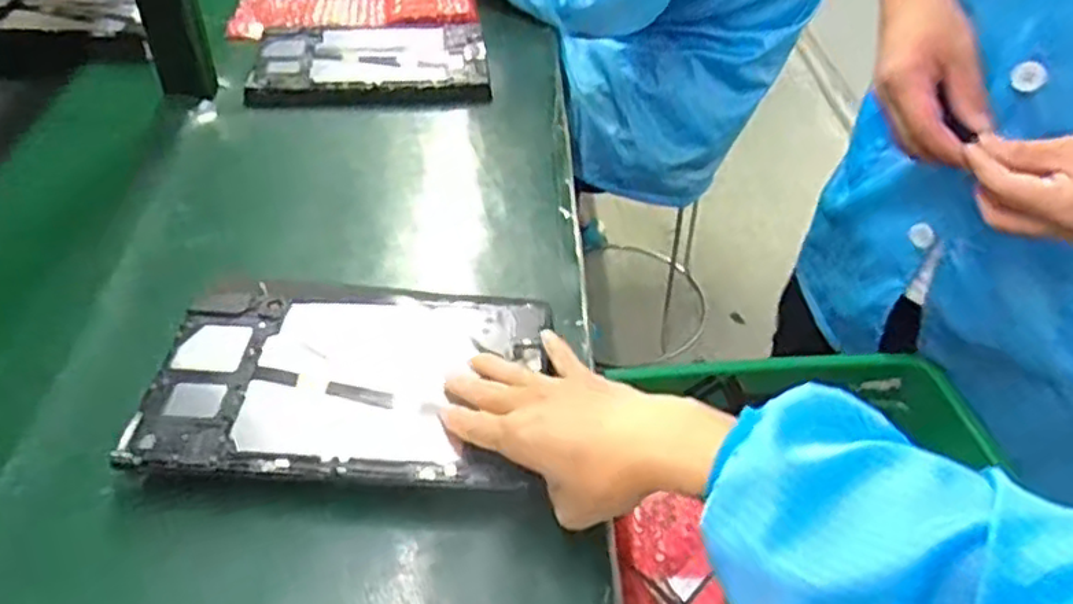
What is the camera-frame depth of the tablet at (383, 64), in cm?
85.2
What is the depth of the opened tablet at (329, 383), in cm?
51.7
